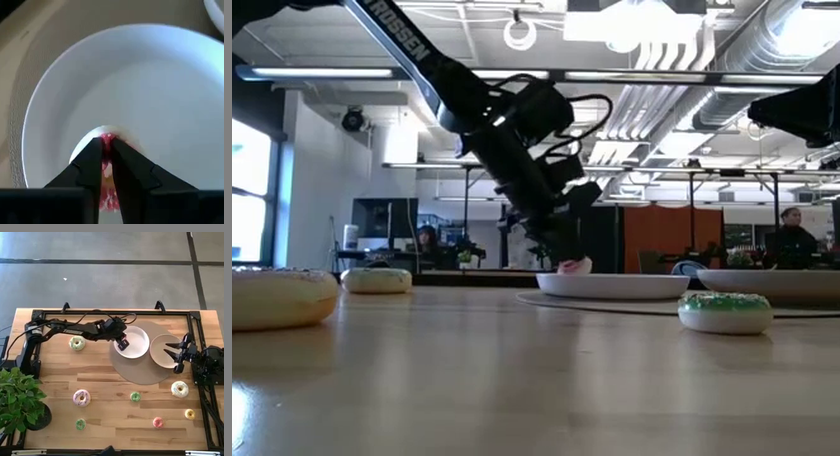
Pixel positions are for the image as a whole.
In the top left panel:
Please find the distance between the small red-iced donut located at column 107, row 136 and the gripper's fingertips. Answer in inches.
I estimate 0.3 in.
